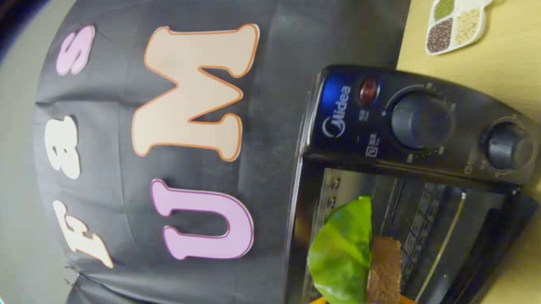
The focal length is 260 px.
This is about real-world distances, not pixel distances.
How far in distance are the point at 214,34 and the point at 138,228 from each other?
26.34 inches

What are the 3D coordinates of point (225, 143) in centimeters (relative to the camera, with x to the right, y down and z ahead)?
(-11.4, -2.6, 65.0)

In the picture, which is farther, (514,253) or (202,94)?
(202,94)

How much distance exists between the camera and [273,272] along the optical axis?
75.9cm

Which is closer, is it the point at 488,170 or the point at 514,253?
the point at 488,170

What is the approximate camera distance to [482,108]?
0.12 meters

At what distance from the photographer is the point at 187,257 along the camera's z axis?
77.3cm

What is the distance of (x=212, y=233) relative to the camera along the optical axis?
73.9cm

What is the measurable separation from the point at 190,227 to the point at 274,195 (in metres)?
0.29

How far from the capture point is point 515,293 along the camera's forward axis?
4.94 inches

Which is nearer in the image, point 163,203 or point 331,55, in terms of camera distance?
point 331,55

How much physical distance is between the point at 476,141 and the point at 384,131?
2.38 inches

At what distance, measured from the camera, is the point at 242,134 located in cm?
64.2

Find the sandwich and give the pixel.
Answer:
(357, 272)

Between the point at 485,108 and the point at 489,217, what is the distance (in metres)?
0.11

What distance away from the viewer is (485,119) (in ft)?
0.38

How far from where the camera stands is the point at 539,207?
0.437ft

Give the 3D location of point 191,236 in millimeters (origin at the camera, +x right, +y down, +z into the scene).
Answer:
(-259, 275, 749)
